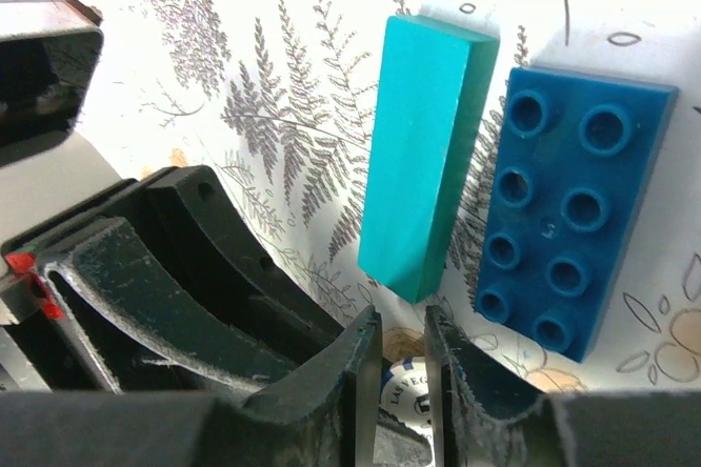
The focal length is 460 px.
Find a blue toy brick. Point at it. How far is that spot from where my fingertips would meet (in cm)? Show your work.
Where the fingertips would meet: pixel (404, 313), depth ~ 14.9 cm
Blue toy brick: pixel (586, 121), depth ~ 8.6 cm
Ahead = object depth - fingertip depth = 8.6 - 14.9 = -6.3 cm
Right of the fingertips ~ 3.5 cm
Down from the fingertips ~ -4.4 cm
Straight-line distance = sqrt(ahead**2 + right**2 + down**2) = sqrt((-6.3)**2 + 3.5**2 + (-4.4)**2) = 8.4 cm
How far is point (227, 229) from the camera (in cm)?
15.4
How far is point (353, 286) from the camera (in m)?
0.177
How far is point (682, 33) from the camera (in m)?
0.082
